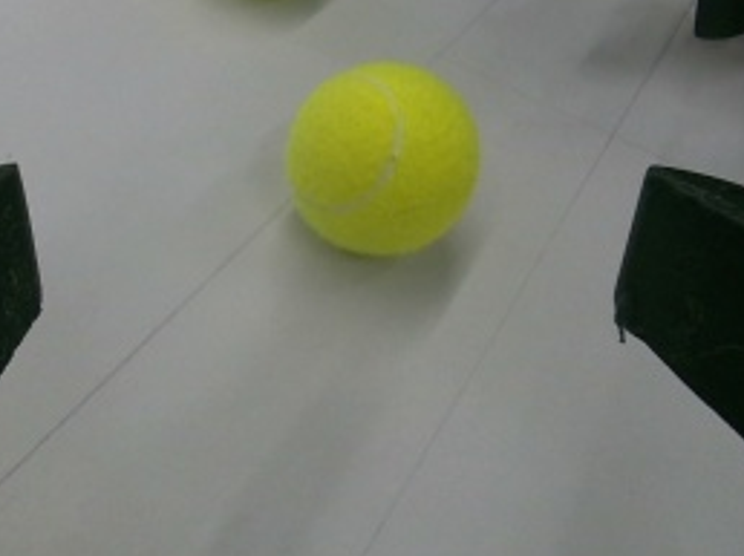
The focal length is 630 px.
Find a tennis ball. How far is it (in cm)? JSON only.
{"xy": [384, 136], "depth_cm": 18.9}
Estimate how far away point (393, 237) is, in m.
0.20
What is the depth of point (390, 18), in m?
0.34
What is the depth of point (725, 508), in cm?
18.3
